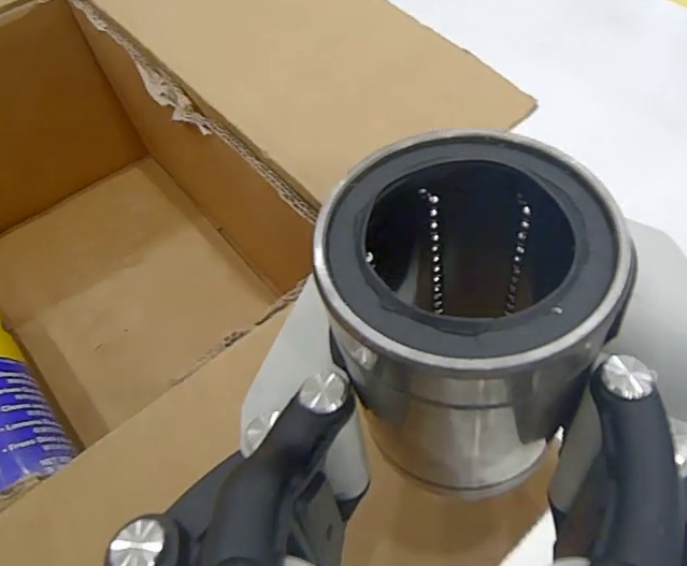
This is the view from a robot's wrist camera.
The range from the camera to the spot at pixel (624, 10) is 1.65 meters.
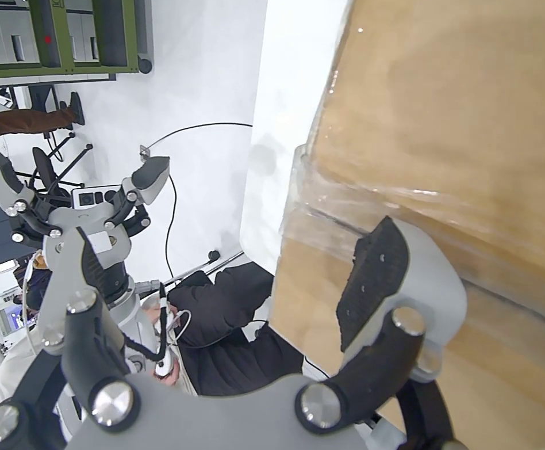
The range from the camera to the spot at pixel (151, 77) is 1.38 meters.
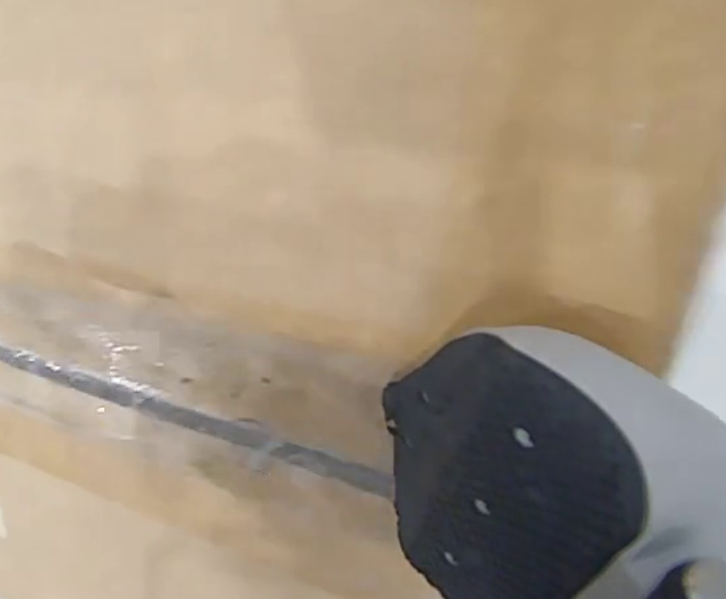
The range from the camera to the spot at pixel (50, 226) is 0.13 meters.
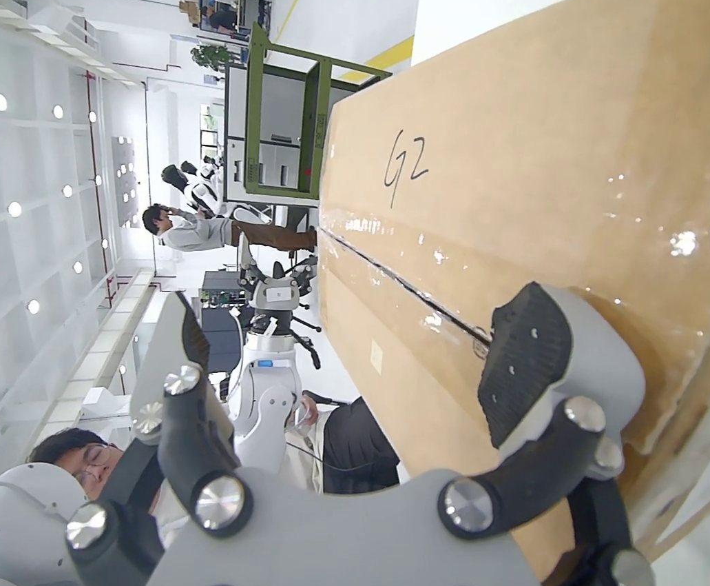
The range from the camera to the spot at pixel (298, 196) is 1.64 meters.
